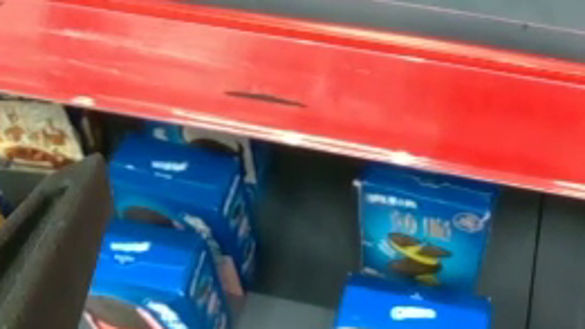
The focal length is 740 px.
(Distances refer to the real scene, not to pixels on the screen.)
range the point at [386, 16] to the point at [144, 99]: 8.7 cm
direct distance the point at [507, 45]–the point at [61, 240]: 15.3 cm
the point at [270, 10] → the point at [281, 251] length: 44.4 cm
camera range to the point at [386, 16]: 22.4 cm
